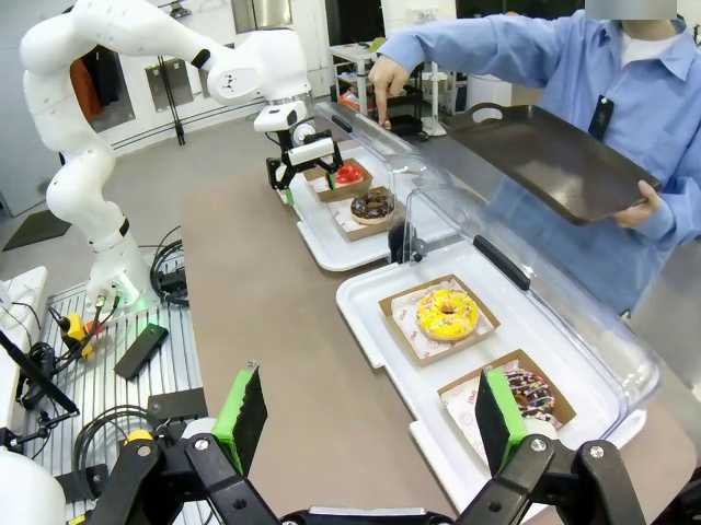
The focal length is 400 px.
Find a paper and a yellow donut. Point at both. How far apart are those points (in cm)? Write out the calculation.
Paper: at (405, 306), depth ≈ 63.0 cm
Yellow donut: at (449, 314), depth ≈ 58.6 cm
Offset in the image plane ≈ 6.2 cm
Depth offset = 63.0 - 58.6 = 4.4 cm
Distance = √(offset in the image plane² + depth offset²) = √(6.2² + 4.4²) = 7.6 cm
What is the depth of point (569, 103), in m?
0.597
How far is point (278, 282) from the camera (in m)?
0.715
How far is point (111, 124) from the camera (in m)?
3.664
